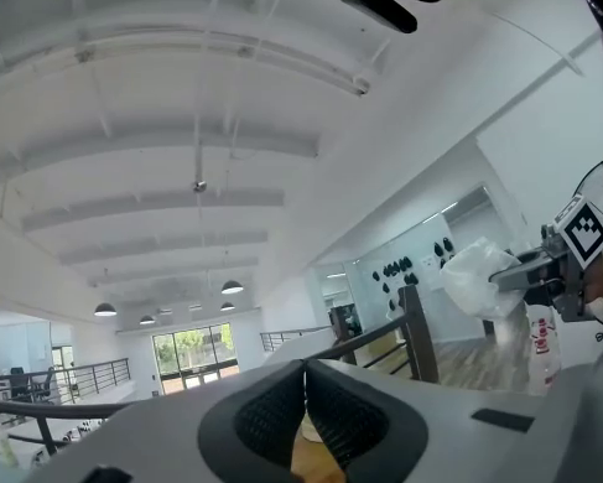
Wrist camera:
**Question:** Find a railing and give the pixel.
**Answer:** 414,333

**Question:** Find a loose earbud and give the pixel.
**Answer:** not in this picture

